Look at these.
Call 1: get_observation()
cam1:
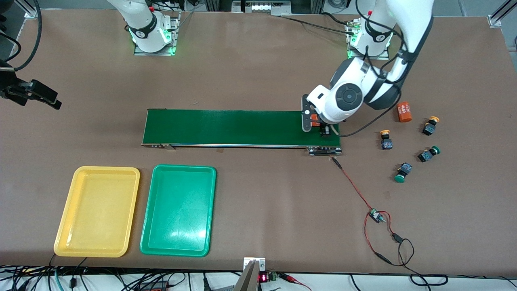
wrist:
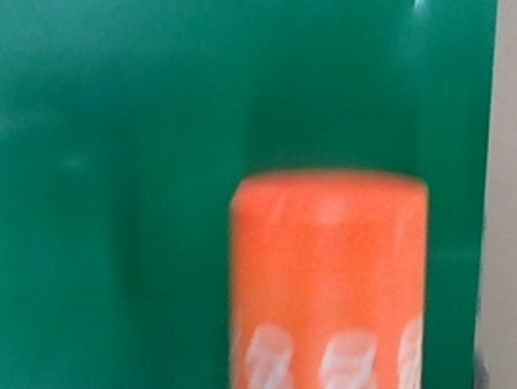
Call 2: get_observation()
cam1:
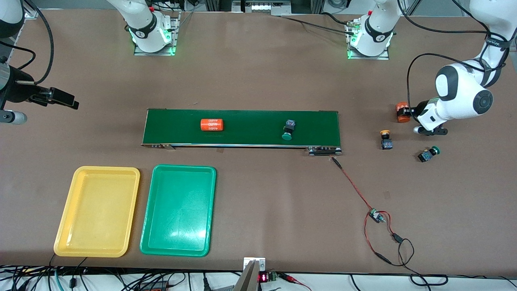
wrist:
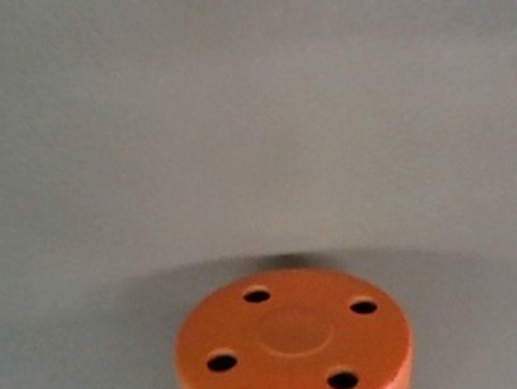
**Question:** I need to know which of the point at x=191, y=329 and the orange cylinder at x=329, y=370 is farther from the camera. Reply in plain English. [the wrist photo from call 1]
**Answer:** That's the point at x=191, y=329.

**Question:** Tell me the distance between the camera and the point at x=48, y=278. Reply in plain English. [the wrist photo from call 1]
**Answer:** The point at x=48, y=278 sits about 185 millimetres away.

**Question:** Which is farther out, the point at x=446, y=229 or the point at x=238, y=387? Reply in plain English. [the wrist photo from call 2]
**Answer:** The point at x=446, y=229 is further.

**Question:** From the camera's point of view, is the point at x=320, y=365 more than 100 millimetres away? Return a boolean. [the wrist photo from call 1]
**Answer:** true

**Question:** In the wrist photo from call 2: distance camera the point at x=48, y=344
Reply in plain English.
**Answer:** About 177 millimetres.

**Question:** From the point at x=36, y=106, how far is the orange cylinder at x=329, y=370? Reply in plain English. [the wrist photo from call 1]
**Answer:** Approximately 91 millimetres.

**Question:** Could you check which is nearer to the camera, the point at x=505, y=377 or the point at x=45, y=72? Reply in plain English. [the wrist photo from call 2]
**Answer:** The point at x=45, y=72, it seems.

